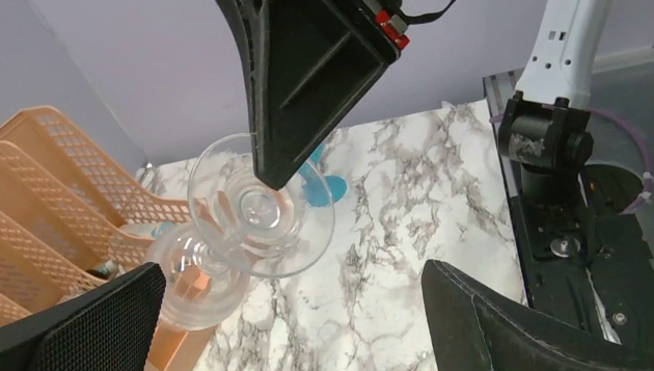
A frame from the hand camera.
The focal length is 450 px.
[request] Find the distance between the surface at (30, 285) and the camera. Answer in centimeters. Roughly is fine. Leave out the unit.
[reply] 67
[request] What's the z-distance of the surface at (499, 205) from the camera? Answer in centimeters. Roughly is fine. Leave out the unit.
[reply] 60
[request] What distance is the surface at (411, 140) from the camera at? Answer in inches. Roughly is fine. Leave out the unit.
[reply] 30
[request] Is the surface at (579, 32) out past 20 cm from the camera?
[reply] yes
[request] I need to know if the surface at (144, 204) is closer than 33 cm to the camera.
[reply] no
